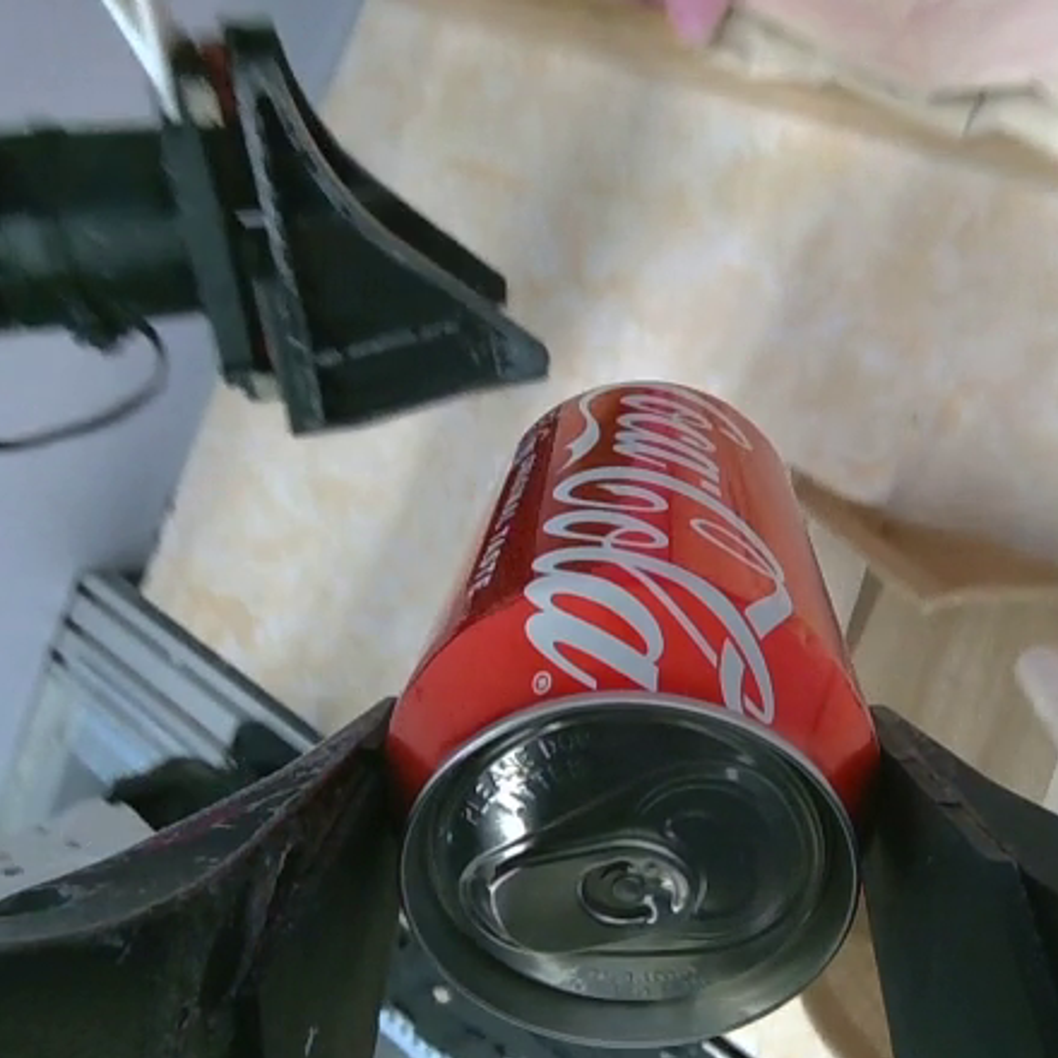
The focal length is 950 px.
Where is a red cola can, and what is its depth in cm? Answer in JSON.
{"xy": [633, 746], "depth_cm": 10.1}
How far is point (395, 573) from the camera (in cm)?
61.0
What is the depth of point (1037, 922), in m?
0.076
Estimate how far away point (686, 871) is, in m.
0.108
